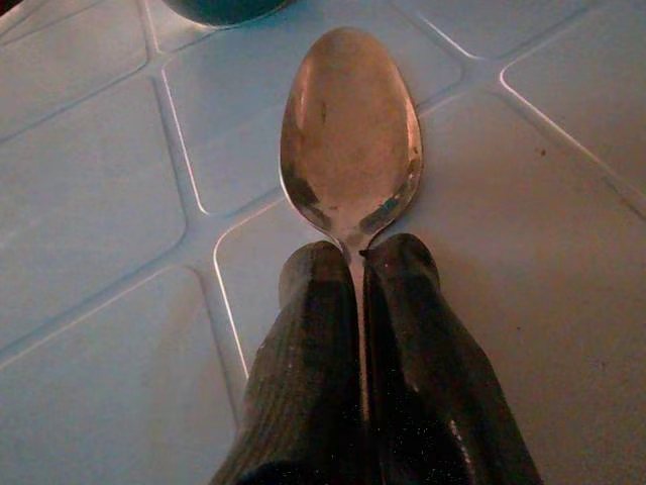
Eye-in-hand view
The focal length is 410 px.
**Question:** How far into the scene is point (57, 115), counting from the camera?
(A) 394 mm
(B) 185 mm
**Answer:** B

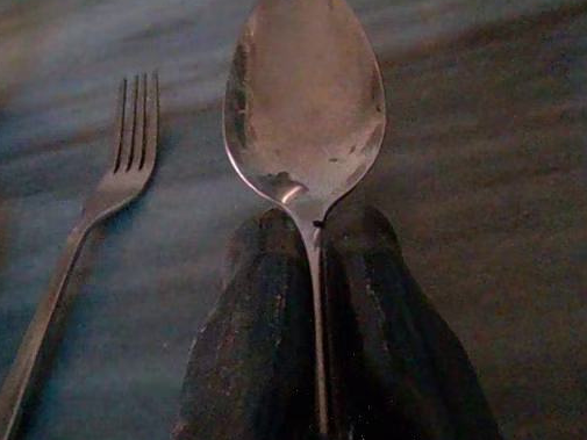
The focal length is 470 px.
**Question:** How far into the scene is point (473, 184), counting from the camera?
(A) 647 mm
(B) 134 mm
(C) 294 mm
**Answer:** B

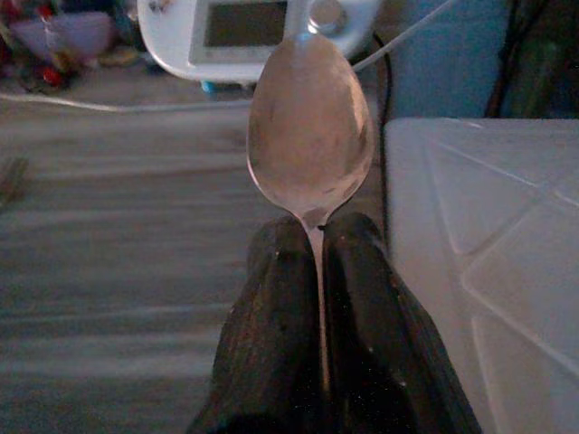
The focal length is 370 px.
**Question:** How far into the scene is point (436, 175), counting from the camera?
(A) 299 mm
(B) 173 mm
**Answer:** A

